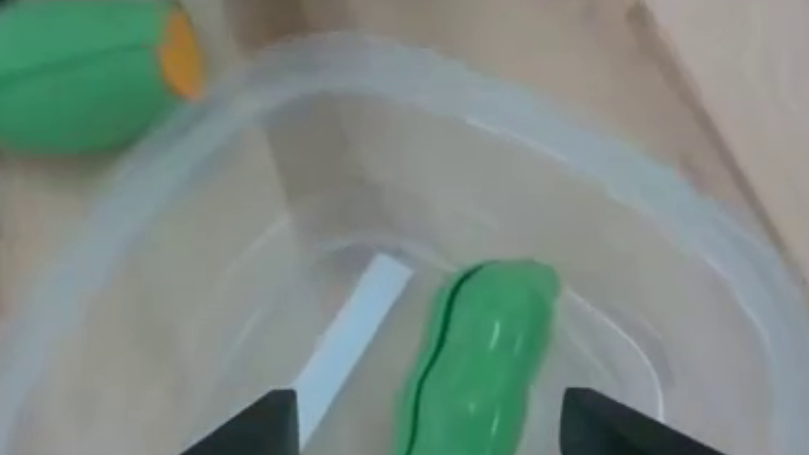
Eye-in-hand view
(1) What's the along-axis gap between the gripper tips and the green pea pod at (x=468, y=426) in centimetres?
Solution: Approximately 4.0cm
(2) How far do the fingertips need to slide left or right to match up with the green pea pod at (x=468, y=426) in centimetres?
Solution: 1.3cm to the right
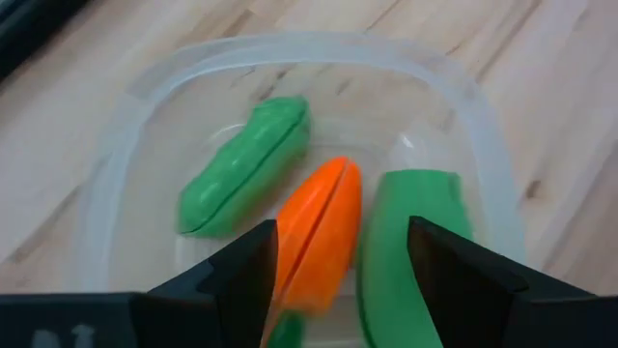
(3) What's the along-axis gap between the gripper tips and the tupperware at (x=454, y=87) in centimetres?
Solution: Approximately 9.3cm
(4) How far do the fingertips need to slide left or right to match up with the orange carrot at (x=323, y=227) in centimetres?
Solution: 0.6cm to the left
